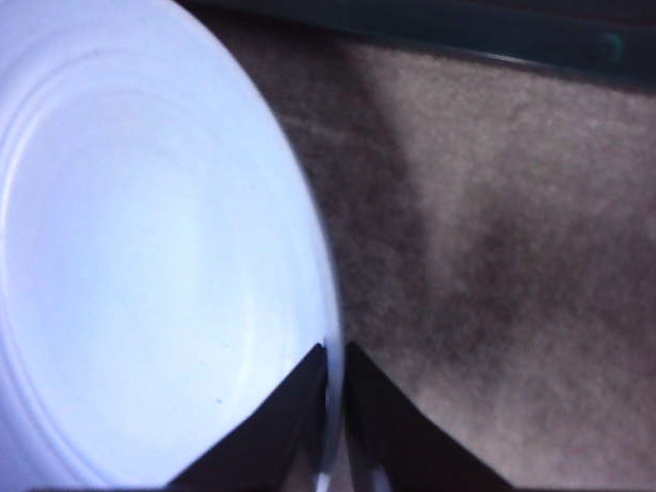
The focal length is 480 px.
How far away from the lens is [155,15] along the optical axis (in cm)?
12.9

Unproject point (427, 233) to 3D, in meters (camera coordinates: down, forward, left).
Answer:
(-0.003, 0.119, -0.025)

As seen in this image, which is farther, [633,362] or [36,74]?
[36,74]

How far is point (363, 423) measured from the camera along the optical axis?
84mm

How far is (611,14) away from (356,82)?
57mm

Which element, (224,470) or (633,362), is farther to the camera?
(633,362)

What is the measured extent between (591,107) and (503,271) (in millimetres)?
39

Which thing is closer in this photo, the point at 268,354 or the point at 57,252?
the point at 268,354

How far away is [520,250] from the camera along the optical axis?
109mm

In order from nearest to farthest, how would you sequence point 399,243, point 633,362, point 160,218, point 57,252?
point 633,362, point 399,243, point 160,218, point 57,252

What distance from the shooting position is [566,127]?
0.333 ft

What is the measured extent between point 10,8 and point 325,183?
0.11m

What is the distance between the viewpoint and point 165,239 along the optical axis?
14.9cm

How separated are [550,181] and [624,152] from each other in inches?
0.58

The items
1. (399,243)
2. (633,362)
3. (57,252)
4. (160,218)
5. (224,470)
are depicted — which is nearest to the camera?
(224,470)

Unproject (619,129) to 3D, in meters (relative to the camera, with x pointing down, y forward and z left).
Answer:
(-0.024, 0.097, -0.059)

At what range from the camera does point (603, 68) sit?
0.09 m

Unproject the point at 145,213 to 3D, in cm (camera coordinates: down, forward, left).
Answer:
(-1.0, 15.1, 5.7)

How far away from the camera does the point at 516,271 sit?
0.360 ft

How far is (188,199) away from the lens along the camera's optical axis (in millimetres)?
142

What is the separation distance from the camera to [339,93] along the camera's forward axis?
4.95 inches

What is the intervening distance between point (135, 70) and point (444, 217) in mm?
97

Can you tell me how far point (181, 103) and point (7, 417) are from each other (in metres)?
0.14
